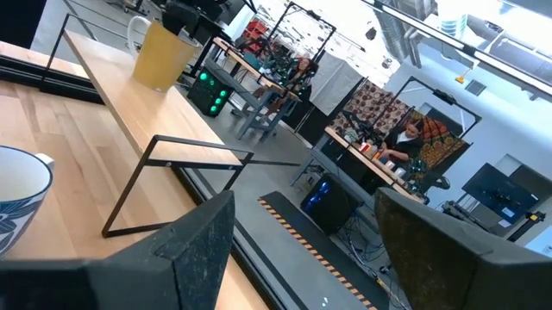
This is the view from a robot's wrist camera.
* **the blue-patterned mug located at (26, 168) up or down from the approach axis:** Down.
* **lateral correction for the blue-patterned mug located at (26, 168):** Left.
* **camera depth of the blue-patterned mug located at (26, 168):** 29.4 cm.
